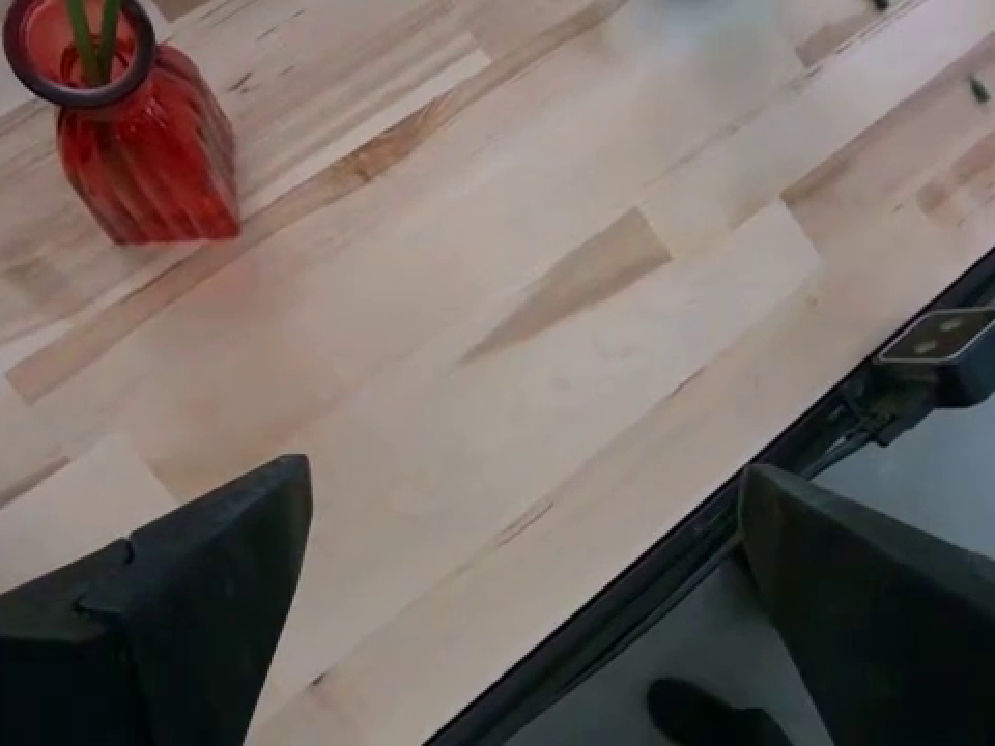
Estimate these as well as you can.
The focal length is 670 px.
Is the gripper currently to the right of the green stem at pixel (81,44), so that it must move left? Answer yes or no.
Yes
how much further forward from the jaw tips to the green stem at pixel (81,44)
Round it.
10 centimeters
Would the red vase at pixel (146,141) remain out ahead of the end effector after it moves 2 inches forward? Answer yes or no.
Yes
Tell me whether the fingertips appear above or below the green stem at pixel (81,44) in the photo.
Below
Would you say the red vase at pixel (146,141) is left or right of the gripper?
Left
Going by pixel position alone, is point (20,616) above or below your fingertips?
Below
